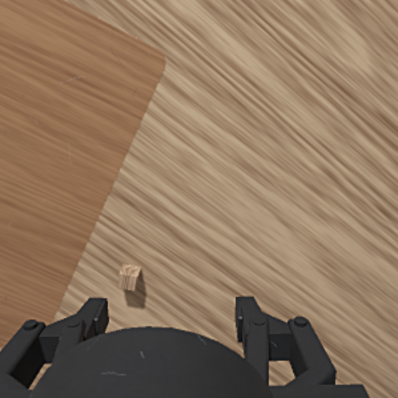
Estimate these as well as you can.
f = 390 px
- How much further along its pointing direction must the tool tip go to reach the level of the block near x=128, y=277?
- 0.194 metres
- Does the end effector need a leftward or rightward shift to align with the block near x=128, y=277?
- left
